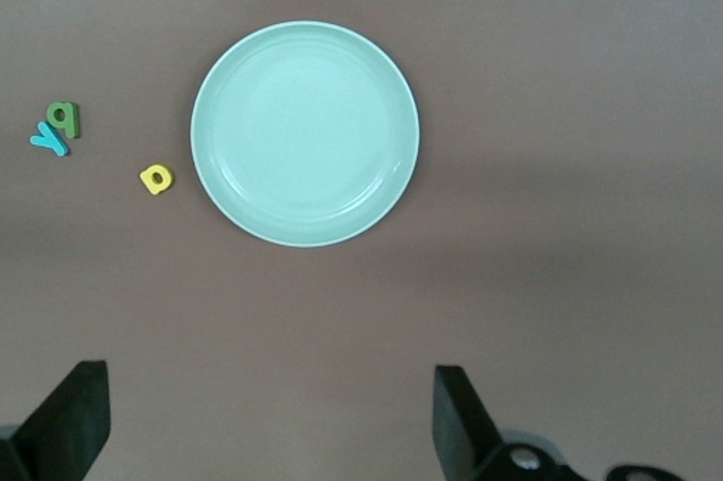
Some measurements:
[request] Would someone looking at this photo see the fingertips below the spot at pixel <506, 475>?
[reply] No
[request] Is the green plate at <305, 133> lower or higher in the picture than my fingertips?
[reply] Higher
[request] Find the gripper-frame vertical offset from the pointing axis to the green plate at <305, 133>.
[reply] 5.8 centimeters up
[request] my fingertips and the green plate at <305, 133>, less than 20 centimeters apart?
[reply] No
